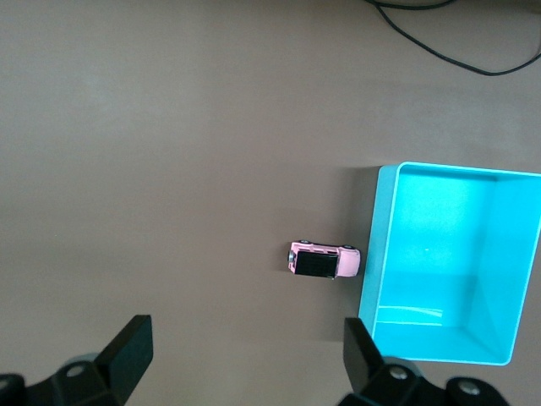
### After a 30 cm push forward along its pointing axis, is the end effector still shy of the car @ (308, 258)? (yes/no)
Yes

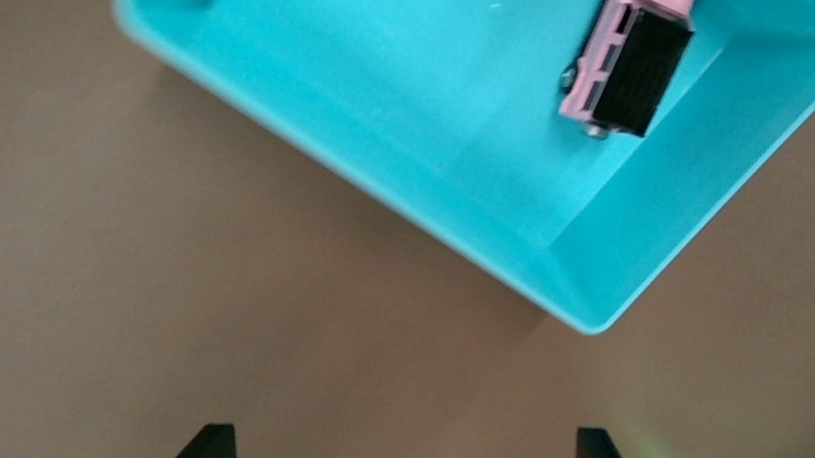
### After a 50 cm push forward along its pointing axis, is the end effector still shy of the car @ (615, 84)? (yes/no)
No

